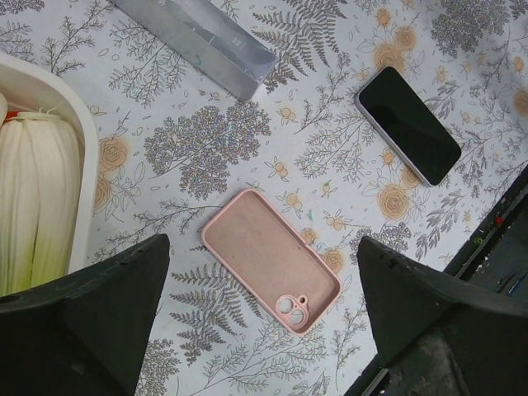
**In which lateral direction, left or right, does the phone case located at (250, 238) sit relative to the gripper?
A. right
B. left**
B

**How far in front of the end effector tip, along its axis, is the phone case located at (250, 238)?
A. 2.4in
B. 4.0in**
B

